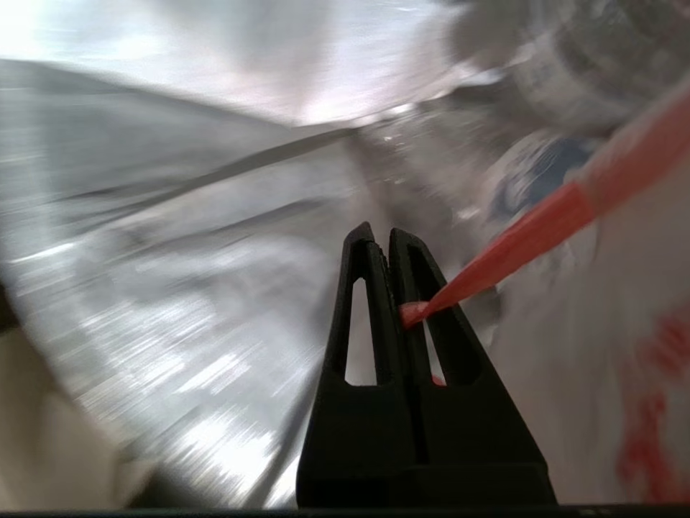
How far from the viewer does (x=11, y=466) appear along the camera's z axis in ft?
2.862

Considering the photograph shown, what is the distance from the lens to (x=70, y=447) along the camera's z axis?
2.525ft

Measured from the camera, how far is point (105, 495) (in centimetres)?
77.0

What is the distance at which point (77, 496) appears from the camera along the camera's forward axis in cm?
81.4

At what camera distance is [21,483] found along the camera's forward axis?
2.905 feet

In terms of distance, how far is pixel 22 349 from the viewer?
2.368ft
